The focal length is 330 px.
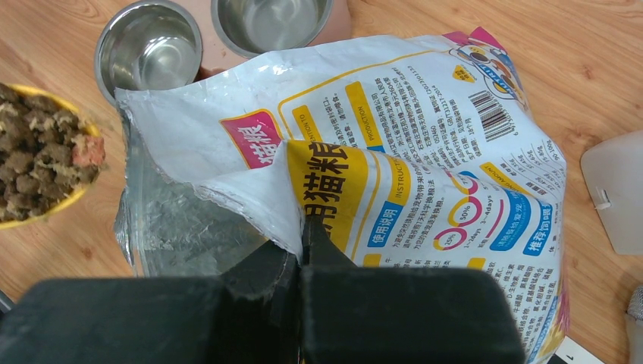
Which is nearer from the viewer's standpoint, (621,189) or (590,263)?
(621,189)

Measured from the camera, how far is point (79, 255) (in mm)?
412

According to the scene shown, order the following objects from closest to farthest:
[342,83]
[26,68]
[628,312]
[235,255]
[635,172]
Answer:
[235,255], [342,83], [635,172], [628,312], [26,68]

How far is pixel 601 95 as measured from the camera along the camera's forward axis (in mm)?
329

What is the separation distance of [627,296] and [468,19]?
12.67 inches

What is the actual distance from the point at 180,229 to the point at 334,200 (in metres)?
0.079

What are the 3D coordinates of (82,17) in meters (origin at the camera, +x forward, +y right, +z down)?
(0.439, -0.322, -0.222)

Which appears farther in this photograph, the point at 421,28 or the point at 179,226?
the point at 421,28

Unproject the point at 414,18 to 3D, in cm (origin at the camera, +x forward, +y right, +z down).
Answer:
(36.6, 10.9, -18.3)

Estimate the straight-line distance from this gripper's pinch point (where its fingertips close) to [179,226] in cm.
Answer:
6.5

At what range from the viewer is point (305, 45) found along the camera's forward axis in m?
0.328

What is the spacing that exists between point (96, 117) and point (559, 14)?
561 mm

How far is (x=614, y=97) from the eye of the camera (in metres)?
0.327

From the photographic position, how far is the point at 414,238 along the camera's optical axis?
0.552 feet

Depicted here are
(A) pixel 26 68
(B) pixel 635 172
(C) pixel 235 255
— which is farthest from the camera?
(A) pixel 26 68

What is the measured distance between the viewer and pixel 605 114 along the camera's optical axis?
1.073 ft

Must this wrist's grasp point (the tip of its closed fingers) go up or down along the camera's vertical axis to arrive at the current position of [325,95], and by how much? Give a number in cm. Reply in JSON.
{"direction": "up", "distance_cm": 6.6}

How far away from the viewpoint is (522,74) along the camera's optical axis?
343mm

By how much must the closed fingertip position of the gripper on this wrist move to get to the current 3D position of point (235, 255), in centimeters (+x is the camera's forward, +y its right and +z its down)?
(1.1, -3.5, 1.9)

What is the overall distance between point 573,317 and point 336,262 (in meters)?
0.355

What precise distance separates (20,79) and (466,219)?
586 mm

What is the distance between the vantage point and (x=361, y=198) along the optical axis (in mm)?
150

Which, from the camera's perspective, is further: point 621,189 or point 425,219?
point 621,189

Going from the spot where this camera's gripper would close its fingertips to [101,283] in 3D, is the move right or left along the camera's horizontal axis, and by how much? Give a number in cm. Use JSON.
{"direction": "left", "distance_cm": 1.7}

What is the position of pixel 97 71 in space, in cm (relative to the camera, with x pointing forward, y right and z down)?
(36.7, -25.2, -12.4)

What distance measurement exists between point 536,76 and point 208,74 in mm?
350

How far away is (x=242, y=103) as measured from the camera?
0.178 m
